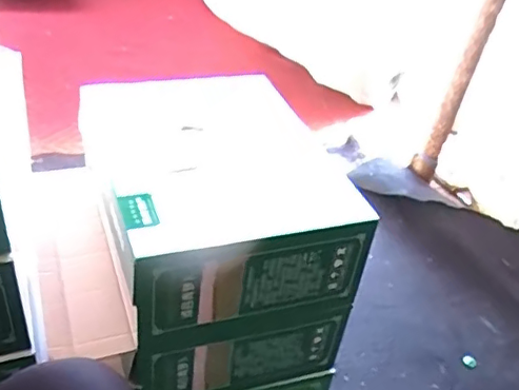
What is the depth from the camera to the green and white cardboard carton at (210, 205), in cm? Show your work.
Edges: (100, 209), (374, 209)
Real size parallel to the image plane ≈ 35.9 cm
Size in the image = 374 - 100 = 274 px
Focal length ≈ 590 px
Depth = focal length × real size / size in the image = 590 × 35.9 / 274 = 77.3 cm
